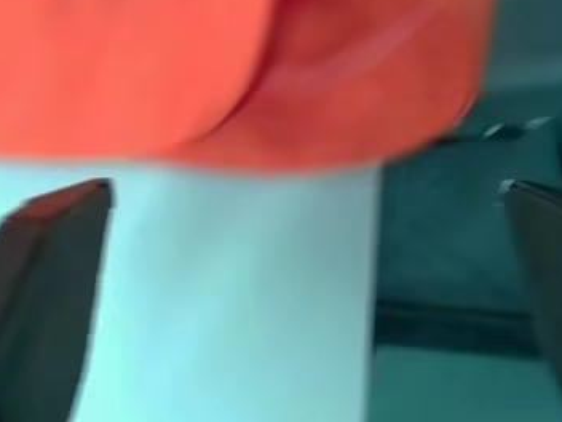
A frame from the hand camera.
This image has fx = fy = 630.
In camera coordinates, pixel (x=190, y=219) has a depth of 15cm.
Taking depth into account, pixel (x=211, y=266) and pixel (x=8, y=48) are 7cm apart.
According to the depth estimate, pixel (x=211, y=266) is 15cm from the camera.
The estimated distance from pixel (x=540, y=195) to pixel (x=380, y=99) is 5cm.
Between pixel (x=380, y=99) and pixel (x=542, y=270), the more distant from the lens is pixel (x=380, y=99).
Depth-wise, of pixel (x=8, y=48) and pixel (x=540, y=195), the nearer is pixel (x=540, y=195).
